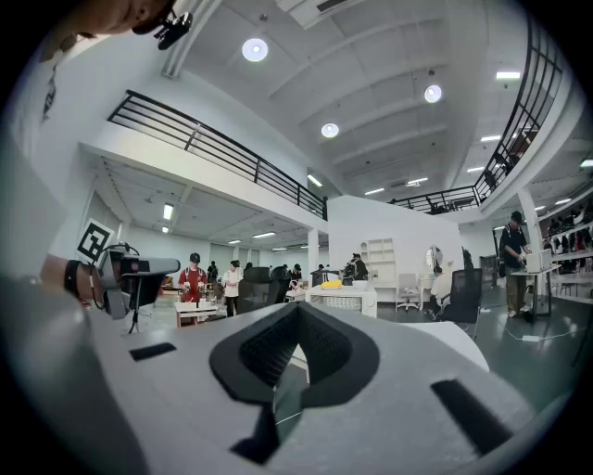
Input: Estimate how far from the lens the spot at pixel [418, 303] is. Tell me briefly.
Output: Along the camera's viewing axis, the spot at pixel [418, 303] is 2.6 metres out.
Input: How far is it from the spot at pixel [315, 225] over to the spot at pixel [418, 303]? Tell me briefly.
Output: Straight-line distance, the spot at pixel [315, 225] to the spot at pixel [418, 303]: 3.6 metres.
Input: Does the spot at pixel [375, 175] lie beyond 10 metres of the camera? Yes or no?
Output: No
